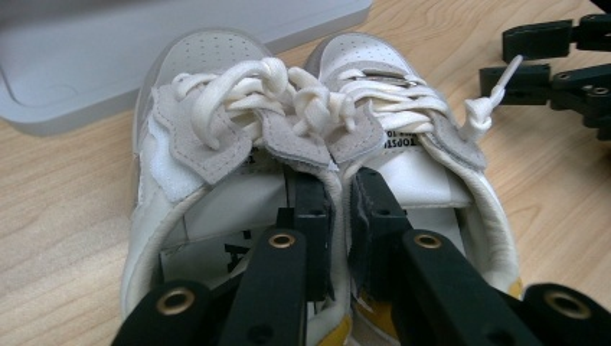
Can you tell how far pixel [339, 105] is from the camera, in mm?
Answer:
Maybe 96 mm.
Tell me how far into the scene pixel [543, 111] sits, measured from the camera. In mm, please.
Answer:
Approximately 223 mm.
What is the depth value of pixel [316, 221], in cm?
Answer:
7.6 cm from the camera.
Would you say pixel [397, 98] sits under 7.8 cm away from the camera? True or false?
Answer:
false
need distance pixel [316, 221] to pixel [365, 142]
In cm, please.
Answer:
It comes to 3.2 cm.
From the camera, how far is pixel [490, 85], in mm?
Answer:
I'd say 199 mm.
